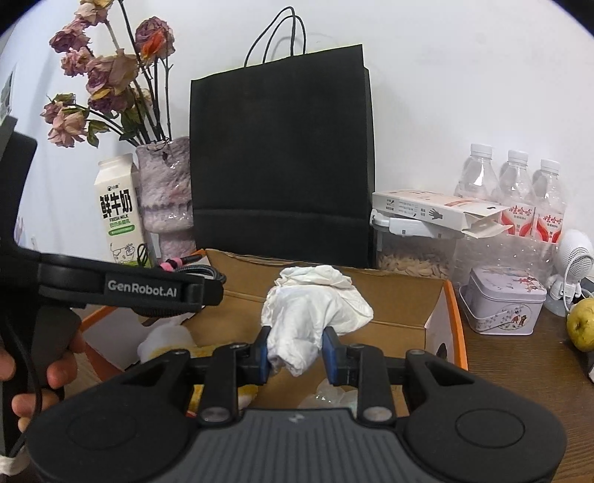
The camera is separated from the point at column 311, row 60 by 24.4 cm.
The distance separating the point at column 98, row 404 and the point at column 311, row 60 is roughly 33.5 cm.
Straight-line distance, the point at column 403, row 63 to the point at column 317, row 74: 16.1 cm.
The depth of the point at column 329, row 307 is 14.6 cm.
